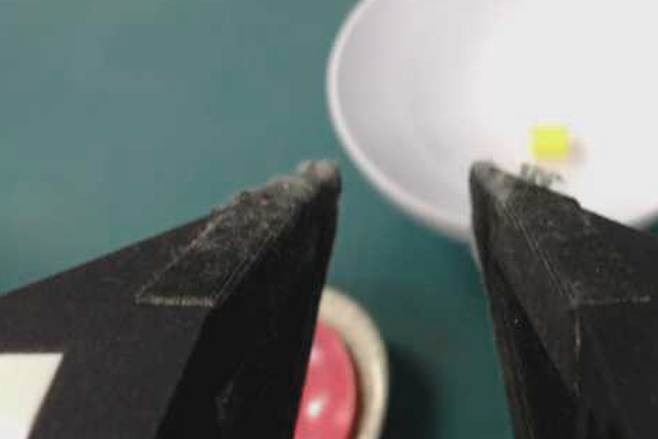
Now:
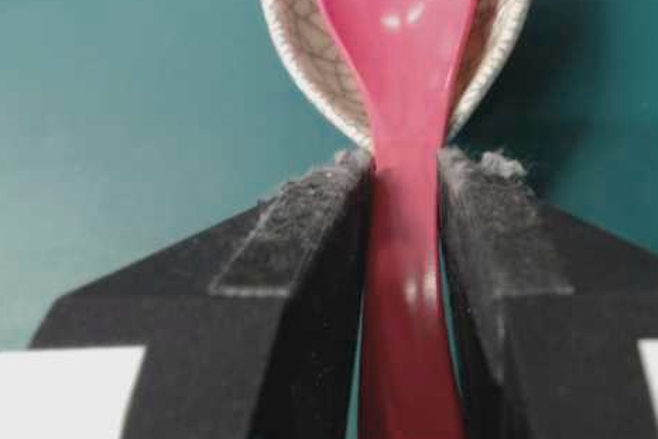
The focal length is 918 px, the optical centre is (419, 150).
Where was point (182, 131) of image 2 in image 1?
out of view
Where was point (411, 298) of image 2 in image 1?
out of view
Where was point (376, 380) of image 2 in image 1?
out of view
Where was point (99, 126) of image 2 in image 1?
out of view
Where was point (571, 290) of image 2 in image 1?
on the gripper
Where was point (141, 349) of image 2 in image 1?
on the gripper
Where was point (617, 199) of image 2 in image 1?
out of view
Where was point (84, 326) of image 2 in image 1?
on the gripper
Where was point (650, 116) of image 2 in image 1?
out of view
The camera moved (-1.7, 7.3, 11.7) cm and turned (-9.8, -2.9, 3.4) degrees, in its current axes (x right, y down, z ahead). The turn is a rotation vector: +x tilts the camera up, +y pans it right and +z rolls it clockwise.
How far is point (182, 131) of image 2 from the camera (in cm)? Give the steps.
In image 1: out of view, so can't triangulate
Depth ≈ 21.4 cm
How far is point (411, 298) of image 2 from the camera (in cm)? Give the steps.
In image 1: out of view, so can't triangulate
Depth ≈ 15.1 cm
